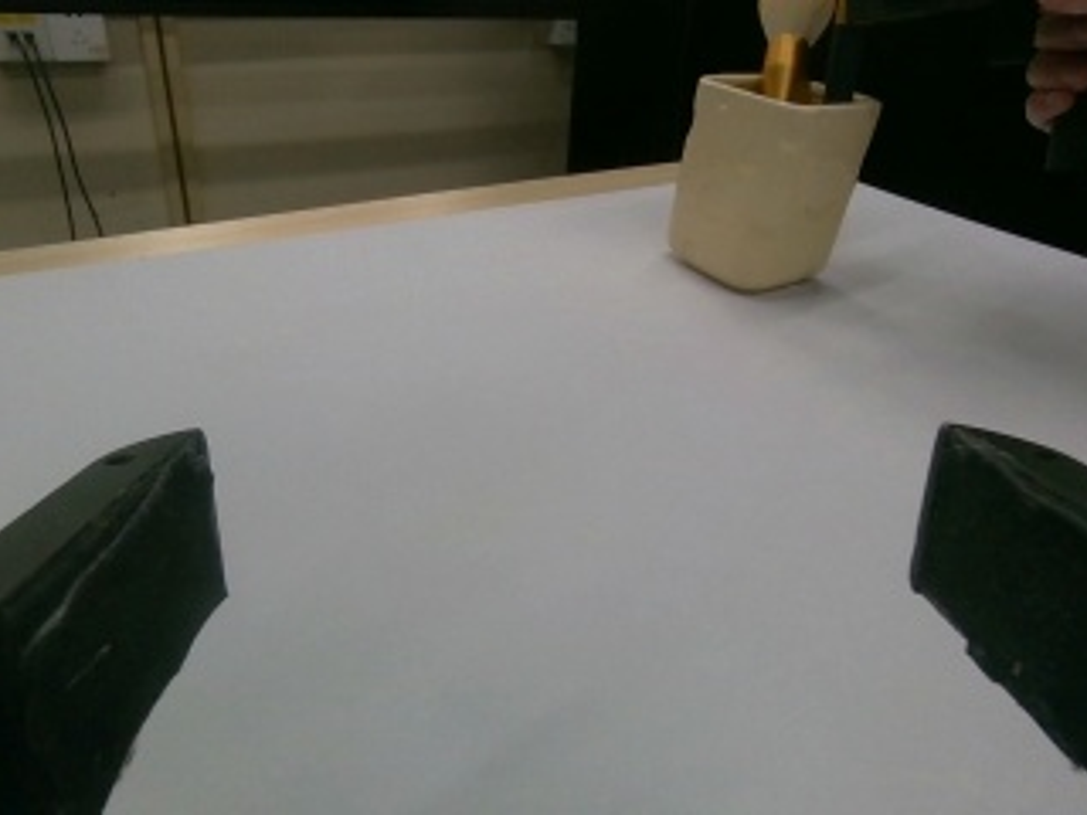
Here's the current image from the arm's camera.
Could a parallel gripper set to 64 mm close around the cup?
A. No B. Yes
A
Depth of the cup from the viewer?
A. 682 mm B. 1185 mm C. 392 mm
C
